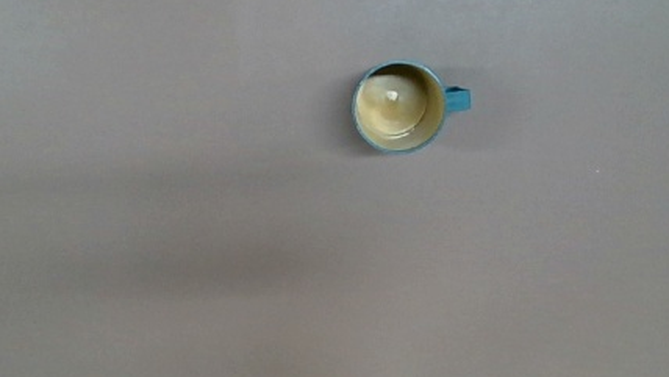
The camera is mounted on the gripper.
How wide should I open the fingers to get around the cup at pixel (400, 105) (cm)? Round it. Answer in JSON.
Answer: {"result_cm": 9}
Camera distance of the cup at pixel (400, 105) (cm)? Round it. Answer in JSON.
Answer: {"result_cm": 61}
